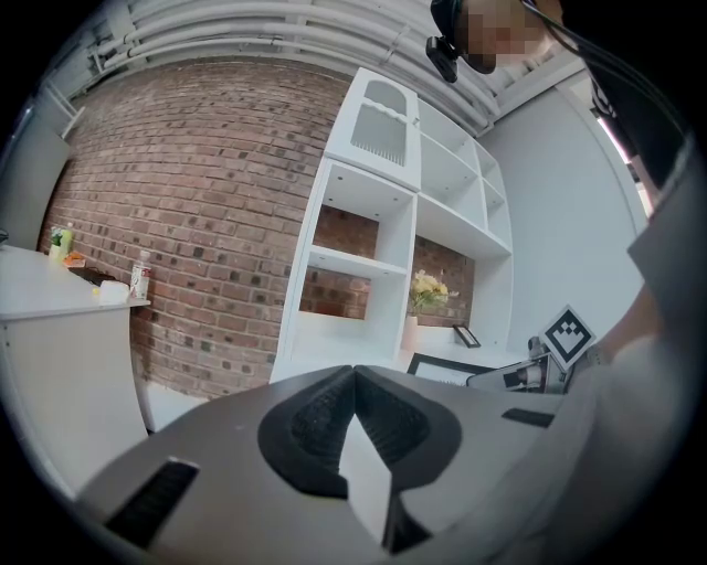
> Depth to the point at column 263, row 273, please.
Maybe 58.3cm.
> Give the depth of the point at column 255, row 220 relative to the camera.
About 57.8cm.
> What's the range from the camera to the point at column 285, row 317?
I'd say 32.5cm.
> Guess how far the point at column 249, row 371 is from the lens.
Its depth is about 53.8cm.
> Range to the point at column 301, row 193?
64.2cm, roughly.
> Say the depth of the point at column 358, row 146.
Somewhere near 39.0cm.
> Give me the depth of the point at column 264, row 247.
It's roughly 58.8cm from the lens.
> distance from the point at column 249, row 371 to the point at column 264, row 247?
Roughly 48.7cm.
